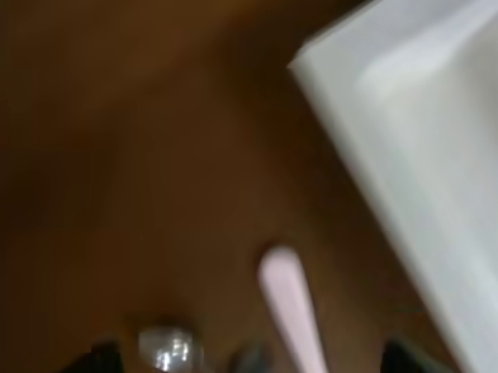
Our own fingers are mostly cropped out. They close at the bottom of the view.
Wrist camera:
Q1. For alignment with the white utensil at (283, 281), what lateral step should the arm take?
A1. 1.7 cm right

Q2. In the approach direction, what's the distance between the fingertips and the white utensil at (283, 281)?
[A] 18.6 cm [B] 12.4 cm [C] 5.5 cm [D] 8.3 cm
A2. [B]

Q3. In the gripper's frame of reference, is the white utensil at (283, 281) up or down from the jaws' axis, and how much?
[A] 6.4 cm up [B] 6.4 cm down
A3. [B]

